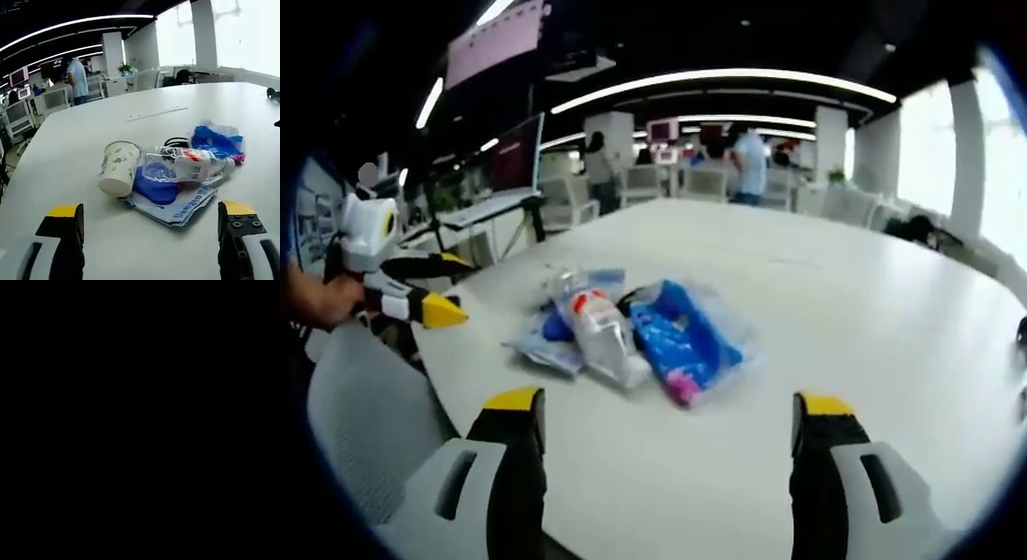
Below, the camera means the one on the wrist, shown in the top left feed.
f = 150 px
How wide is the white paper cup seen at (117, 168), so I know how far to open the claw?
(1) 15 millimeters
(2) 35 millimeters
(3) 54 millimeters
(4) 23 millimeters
3

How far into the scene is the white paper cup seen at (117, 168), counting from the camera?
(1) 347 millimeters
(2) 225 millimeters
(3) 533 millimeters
2

